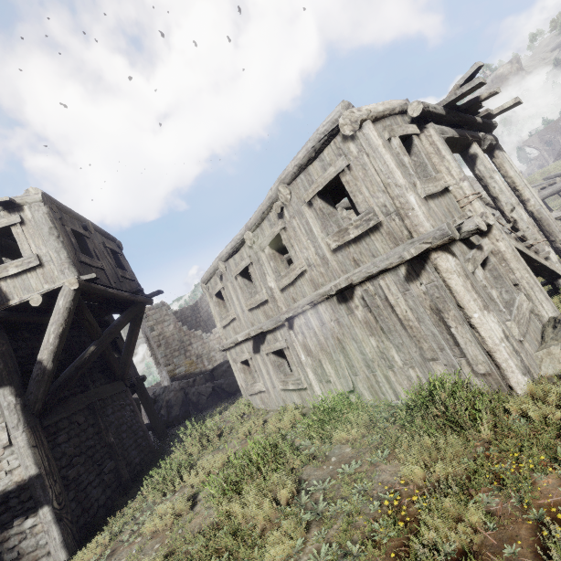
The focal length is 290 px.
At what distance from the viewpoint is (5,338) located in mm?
7372

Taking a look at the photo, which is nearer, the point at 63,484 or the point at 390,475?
the point at 390,475

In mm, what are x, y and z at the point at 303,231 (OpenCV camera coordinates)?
(556, -1164, 6904)

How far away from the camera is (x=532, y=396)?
4.19 m

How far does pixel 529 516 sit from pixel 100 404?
436 inches

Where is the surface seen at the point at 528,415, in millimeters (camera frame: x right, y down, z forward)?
(3106, 1683, 3666)

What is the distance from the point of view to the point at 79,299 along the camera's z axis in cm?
816

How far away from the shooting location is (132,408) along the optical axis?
455 inches

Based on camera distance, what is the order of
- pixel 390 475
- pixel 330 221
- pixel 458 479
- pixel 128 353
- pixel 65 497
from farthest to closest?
pixel 128 353
pixel 65 497
pixel 330 221
pixel 390 475
pixel 458 479

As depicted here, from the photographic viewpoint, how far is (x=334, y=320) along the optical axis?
6.82 meters

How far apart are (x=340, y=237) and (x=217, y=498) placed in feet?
17.7

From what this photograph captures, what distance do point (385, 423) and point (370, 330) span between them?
174cm

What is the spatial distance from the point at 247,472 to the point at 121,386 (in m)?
8.13

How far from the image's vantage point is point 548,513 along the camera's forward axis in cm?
265

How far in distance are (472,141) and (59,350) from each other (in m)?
11.9

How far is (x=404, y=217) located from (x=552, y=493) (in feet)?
12.5

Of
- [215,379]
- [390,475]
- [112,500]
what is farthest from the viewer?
[215,379]

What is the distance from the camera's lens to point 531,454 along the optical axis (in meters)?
3.28

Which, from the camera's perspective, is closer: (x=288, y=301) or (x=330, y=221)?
(x=330, y=221)

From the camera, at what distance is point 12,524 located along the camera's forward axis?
21.3 ft

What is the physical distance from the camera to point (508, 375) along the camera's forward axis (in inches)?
172

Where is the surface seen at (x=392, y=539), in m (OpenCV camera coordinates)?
(1.19, 2.75, 3.15)

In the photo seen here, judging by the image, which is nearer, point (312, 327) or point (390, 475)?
point (390, 475)
